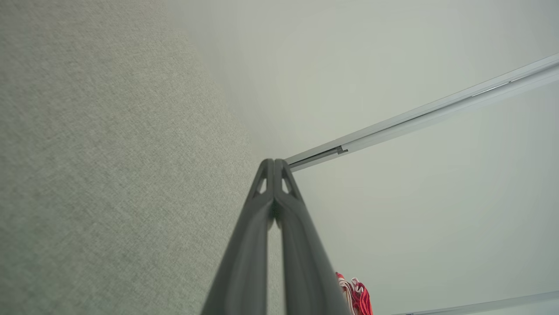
Q: Estimate how far from the lens the point at (196, 64) is.
1) 0.164 m
2) 0.084 m
3) 0.318 m
4) 0.044 m
A: 3) 0.318 m
Q: What's the distance between the point at (196, 64) and the point at (167, 24)?
1) 0.062 m
2) 0.040 m
3) 0.096 m
A: 1) 0.062 m
Q: Which is closer to where the photo was taken from, the point at (39, 139) or the point at (368, 152)?
1) the point at (368, 152)
2) the point at (39, 139)
A: 2) the point at (39, 139)
Q: Compare the depth of the point at (167, 24) and the point at (420, 173). Which is farther?
1) the point at (167, 24)
2) the point at (420, 173)
A: 2) the point at (420, 173)
Q: What's the depth to the point at (444, 159)?
1) 0.135 m
2) 0.665 m
3) 0.230 m
4) 0.391 m
A: 2) 0.665 m
Q: How far off is the point at (167, 201) from whoever took this picture?
1) 0.185 m
2) 0.290 m
A: 1) 0.185 m
Q: I'd like to know the distance between the point at (39, 139) and the point at (167, 201).
1) 0.094 m
2) 0.192 m
3) 0.805 m
4) 0.393 m
A: 1) 0.094 m
